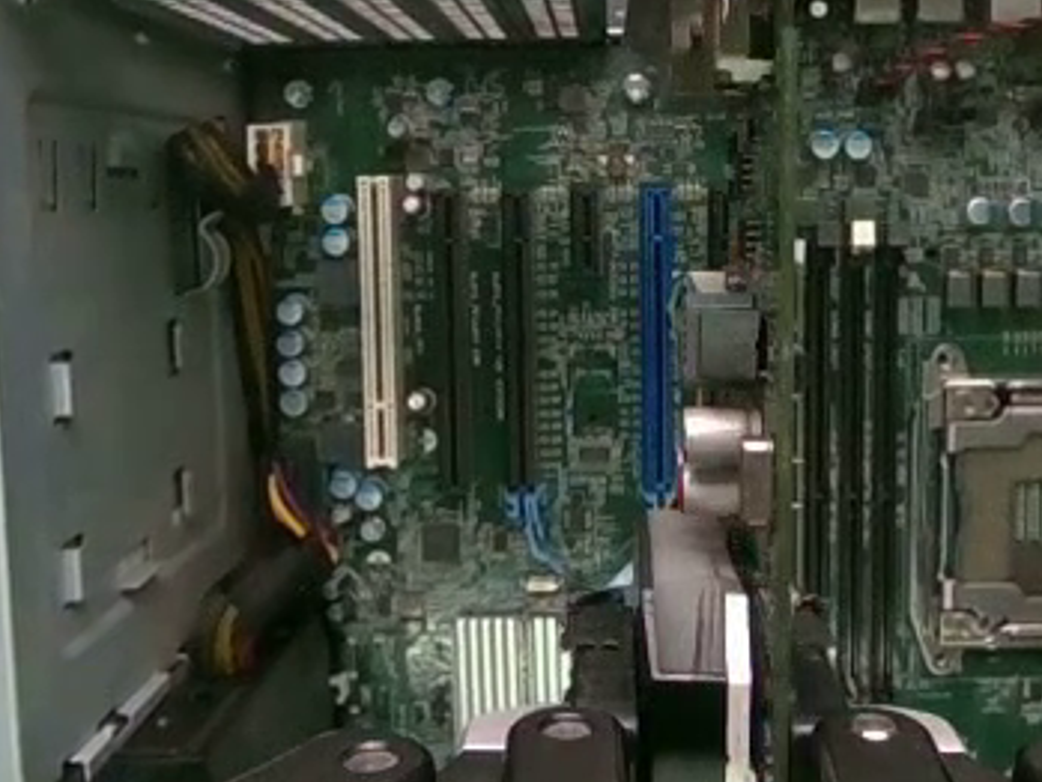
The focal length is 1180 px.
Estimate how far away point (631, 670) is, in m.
0.128
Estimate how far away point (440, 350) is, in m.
0.354
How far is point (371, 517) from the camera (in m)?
0.357
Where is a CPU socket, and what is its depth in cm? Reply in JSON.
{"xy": [1037, 553], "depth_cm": 35.8}
